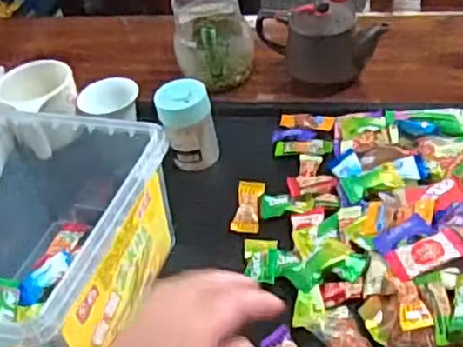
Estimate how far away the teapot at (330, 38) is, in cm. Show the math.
Edges: (256, 29), (388, 29)
Physical size ≈ 14.4 cm
Size in pixels = 388 − 256 = 132 px
Focal length ≈ 640 px
Distance = focal length × physical size / size in pixels = 640 × 14.4 / 132 = 69.8 cm
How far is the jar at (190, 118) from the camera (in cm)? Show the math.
Edges: (174, 80), (204, 170)
Physical size ≈ 9.3 cm
Size in pixels = √((204 − 174)² + (170 − 80)²) = 95 px
Distance = focal length × physical size / size in pixels = 640 × 9.3 / 95 = 62.7 cm
